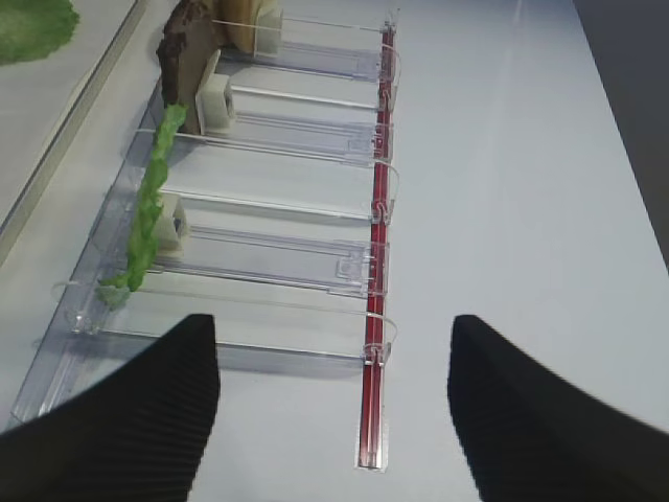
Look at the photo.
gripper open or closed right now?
It's open, with the two dark fingers apart.

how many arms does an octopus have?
Eight

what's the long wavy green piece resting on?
It's resting on the left side of the clear rack.

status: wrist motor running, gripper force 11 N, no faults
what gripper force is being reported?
The reported gripper force is 11 N.

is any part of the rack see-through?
Yes, it's clear plastic

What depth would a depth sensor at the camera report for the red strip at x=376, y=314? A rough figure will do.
I'd estimate 314 mm.

